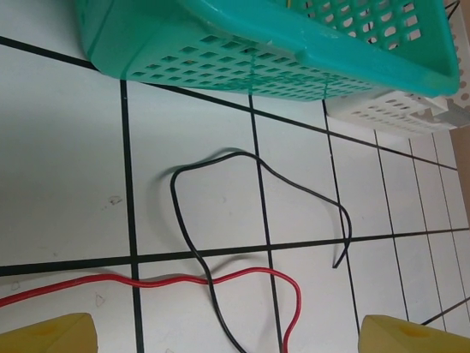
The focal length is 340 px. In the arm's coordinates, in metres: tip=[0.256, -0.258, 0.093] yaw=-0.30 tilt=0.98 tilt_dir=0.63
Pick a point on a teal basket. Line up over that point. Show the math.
Teal basket: pixel (288, 49)
Where the gripper would land: (105, 318)
Error right in the image: about 0.008 m
Error up in the image: about 0.084 m
Image right, in the arm's axes = (cos(yaw), sin(yaw)) = (cos(-0.30), sin(-0.30)) = (0.955, -0.296)
Image up, in the arm's axes = (-sin(yaw), cos(yaw)) = (0.296, 0.955)
Move = error right * image right + error up * image up = 0.008 * (0.955, -0.296) + 0.084 * (0.296, 0.955) = (0.033, 0.078) m
Goal = tip + move = (0.256, -0.258) + (0.033, 0.078) = (0.289, -0.180) m
Length of the move = sqrt(0.033^2 + 0.078^2) = 0.085 m
Lined up before moving (within 0.02 m)? 0.085 >= 0.02, so no
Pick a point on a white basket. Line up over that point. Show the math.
White basket: pixel (400, 113)
Where the gripper would land: (105, 318)
Error right in the image: about 0.245 m
Error up in the image: about 0.176 m
Image right, in the arm's axes = (cos(yaw), sin(yaw)) = (cos(-0.30), sin(-0.30)) = (0.955, -0.296)
Image up, in the arm's axes = (-sin(yaw), cos(yaw)) = (0.296, 0.955)
Move = error right * image right + error up * image up = 0.245 * (0.955, -0.296) + 0.176 * (0.296, 0.955) = (0.286, 0.096) m
Goal = tip + move = (0.256, -0.258) + (0.286, 0.096) = (0.542, -0.162) m
Length of the move = sqrt(0.286^2 + 0.096^2) = 0.302 m
Lined up before moving (within 0.02 m)? 0.302 >= 0.02, so no
